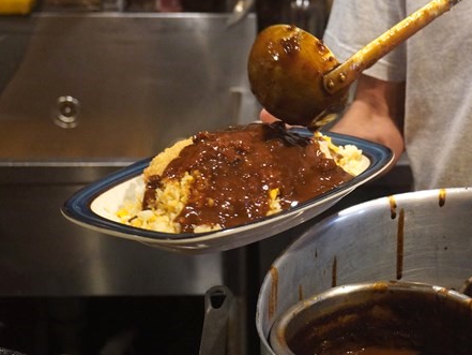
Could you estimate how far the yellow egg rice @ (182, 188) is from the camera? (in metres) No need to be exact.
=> roughly 1.11 metres
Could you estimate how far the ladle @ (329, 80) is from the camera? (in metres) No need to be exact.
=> roughly 1.14 metres
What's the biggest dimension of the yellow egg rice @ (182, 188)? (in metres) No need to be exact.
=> roughly 0.22 metres
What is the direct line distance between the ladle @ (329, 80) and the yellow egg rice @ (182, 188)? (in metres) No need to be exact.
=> roughly 0.16 metres
